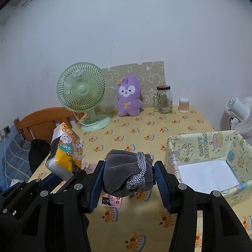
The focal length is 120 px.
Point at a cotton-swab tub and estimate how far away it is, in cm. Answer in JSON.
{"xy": [184, 105], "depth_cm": 56.1}
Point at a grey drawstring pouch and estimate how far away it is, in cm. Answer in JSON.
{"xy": [125, 171], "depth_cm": 10.3}
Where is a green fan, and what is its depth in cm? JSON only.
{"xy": [82, 90], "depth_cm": 41.8}
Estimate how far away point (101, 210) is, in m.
0.213
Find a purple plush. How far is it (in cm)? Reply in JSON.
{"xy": [129, 96], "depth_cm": 59.5}
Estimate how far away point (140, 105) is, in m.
0.616
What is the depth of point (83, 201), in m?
0.065
